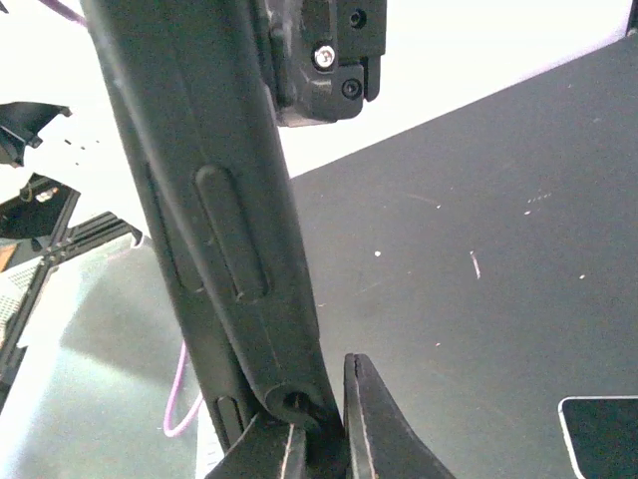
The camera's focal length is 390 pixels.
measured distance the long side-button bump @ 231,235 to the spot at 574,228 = 520 millimeters
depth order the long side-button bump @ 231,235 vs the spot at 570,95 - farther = The spot at 570,95
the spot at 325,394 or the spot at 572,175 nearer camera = The spot at 325,394
